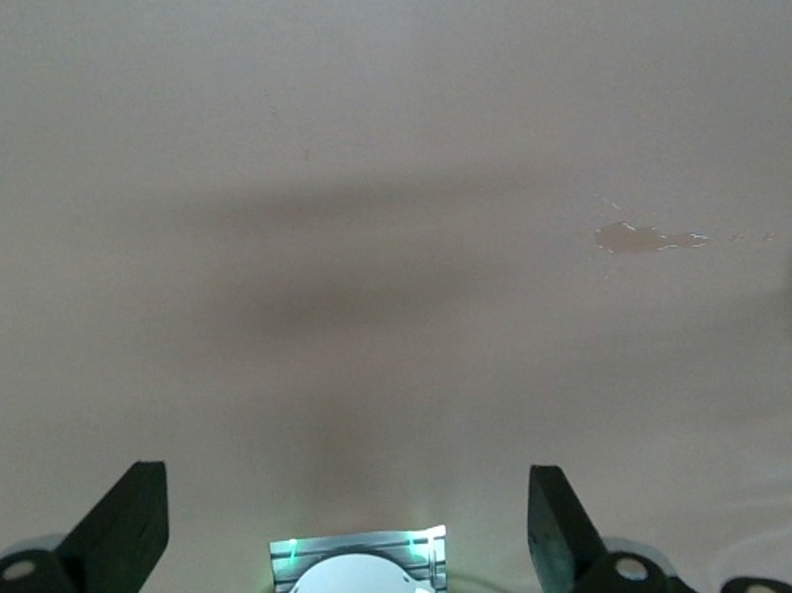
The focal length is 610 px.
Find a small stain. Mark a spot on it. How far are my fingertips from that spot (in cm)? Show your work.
Where the fingertips would meet: at (350, 479), depth ≈ 16.4 cm
Small stain: at (622, 239), depth ≈ 58.7 cm
Ahead = object depth - fingertip depth = 58.7 - 16.4 = 42.3 cm
Right of the fingertips ≈ 23.4 cm
Down from the fingertips ≈ -7.0 cm
Distance = sqrt(ahead^2 + right^2 + down^2) = sqrt(42.3^2 + 23.4^2 + (-7.0)^2) = 48.8 cm
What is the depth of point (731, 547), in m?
0.721
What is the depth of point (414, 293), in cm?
59.1
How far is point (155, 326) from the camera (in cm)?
58.4
